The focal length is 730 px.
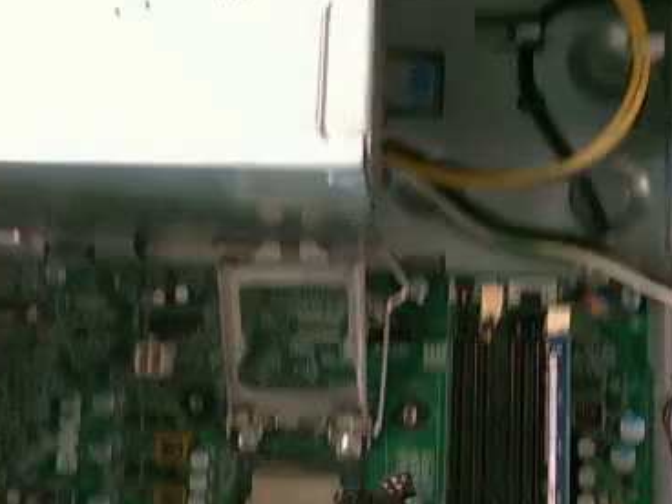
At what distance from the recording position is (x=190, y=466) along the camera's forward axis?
254 millimetres

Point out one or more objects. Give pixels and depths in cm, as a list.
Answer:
- CPU socket [294,333]: 25.7 cm

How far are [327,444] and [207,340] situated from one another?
0.056 meters

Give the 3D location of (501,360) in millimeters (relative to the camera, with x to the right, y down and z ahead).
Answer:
(56, 36, 245)

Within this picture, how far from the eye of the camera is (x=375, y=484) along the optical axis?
25.0cm

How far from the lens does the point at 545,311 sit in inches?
9.23

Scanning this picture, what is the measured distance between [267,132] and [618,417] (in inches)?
7.08

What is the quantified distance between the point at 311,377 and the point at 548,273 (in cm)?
9.1

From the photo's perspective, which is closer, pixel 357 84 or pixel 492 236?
pixel 357 84

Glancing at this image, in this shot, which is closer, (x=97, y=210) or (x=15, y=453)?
(x=97, y=210)

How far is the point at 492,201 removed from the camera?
266 mm

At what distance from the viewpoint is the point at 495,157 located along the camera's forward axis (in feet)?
0.880

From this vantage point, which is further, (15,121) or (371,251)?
(371,251)

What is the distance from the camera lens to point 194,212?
0.602ft

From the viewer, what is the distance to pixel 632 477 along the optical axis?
242 mm

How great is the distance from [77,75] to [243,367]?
153 millimetres

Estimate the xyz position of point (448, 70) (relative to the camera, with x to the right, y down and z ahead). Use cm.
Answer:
(4.2, -6.9, 27.2)

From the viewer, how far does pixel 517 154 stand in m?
0.268
